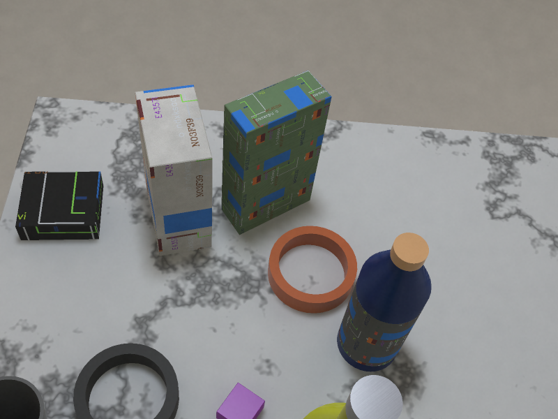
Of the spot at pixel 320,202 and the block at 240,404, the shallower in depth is the block at 240,404.
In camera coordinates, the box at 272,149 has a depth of 70.5cm.
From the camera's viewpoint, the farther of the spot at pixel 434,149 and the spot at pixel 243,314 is the spot at pixel 434,149.
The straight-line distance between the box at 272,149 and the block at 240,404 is 25.1cm.
